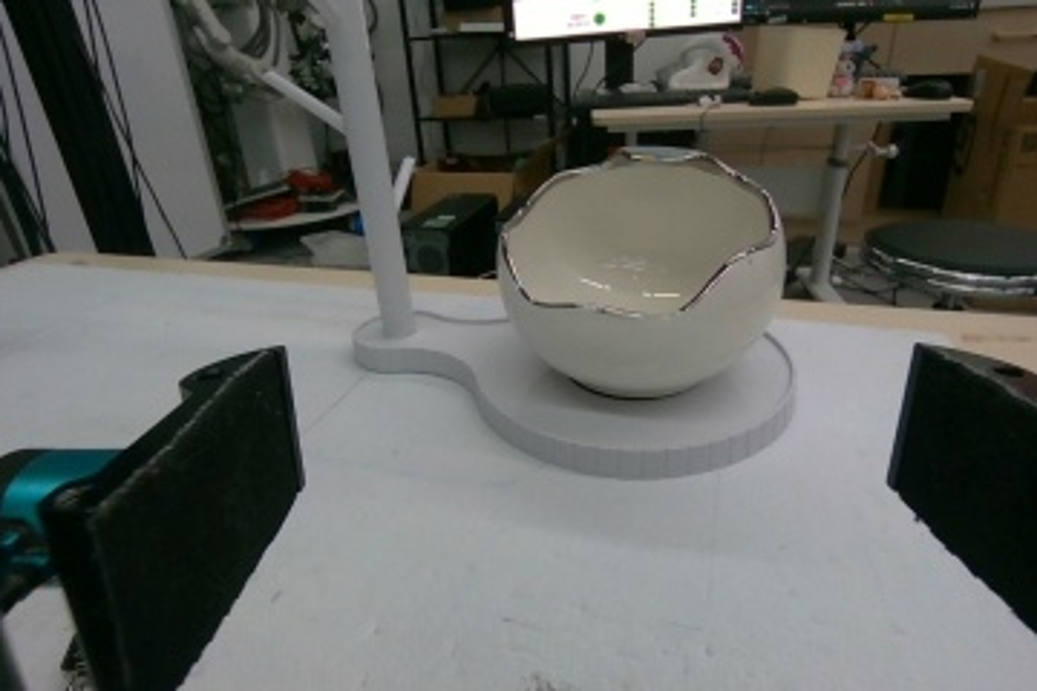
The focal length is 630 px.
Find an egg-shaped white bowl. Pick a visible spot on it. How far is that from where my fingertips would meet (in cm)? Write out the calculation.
Where the fingertips would meet: at (576, 380), depth ≈ 11.2 cm
Egg-shaped white bowl: at (643, 249), depth ≈ 34.5 cm
Ahead = object depth − fingertip depth = 34.5 − 11.2 = 23.3 cm
Right of the fingertips ≈ 5.5 cm
Down from the fingertips ≈ -5.9 cm
Distance = √(ahead² + right² + down²) = √(23.3² + 5.5² + (-5.9)²) = 24.7 cm
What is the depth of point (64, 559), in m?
0.054
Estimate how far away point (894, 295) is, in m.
1.912
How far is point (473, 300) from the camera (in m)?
0.459
